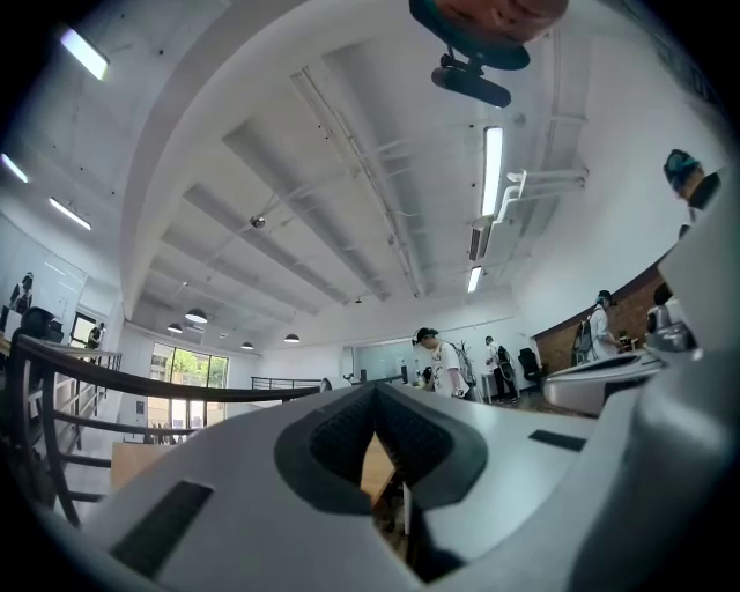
**Out of point column 224, row 205 and point column 273, row 165, which one is the farther away?**
Point column 224, row 205

**distance from camera to point column 318, row 194?**
About 2.38 m

**How far is point column 417, row 195 to point column 318, row 194?**
About 1.49 m

**How far away from the viewer does point column 342, row 311 sit?**
About 6.14 m

**How far off is point column 319, row 175 from point column 273, row 165?**
About 0.66 m

